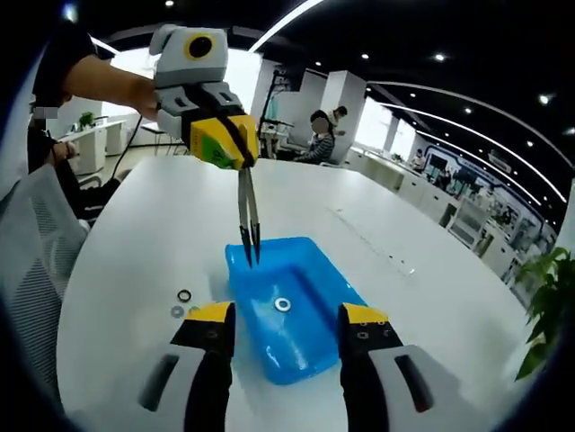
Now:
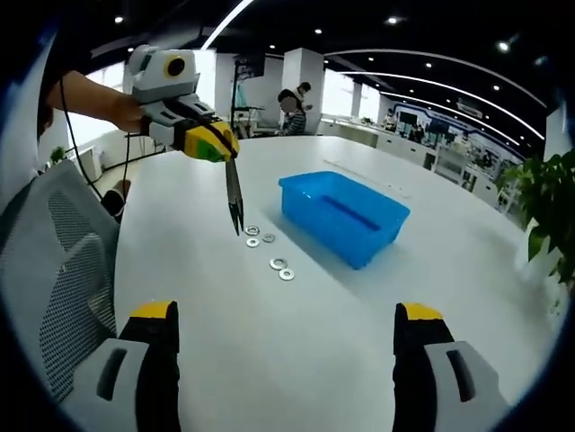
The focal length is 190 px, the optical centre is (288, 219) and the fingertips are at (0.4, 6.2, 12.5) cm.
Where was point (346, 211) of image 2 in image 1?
[310, 295]
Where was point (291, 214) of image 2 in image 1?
[235, 290]
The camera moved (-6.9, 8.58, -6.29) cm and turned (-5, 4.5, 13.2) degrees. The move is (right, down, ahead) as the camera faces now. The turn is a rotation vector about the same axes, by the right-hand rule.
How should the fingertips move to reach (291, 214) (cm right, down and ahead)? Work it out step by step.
Same point in image 1: (235, 290)
Lens distortion: small
Without the rotation = (235, 290) rotated by (5, -4.5, -13.2) degrees = (236, 285)
Shift in y = 285 - 214 = 71 px
Pixels from centre = 285 - 219 = 66 px
Depth = (focal length · move down - pixels from centre · move ahead) / shift = (190 · 8.58 - 66 · (-6.29)) / 71 = (1630.2 - (-415.14)) / 71 = 2045.34 / 71 = 28.8 cm
Right of the camera = (x - centre x) · depth / focal length = (291 - 288) · 28.8 / 190 = 0.5 cm
Down from the camera = (y - centre y) · depth / focal length = (214 - 219) · 28.8 / 190 = -0.8 cm
From the fingertips = (right, down, depth) - fingertips = (0.5, -0.8, 28.8) - (0.4, 6.2, 12.5) = (0.1, -7.0, 16.3) cm
If I closed now, would that point be between the fingertips? no
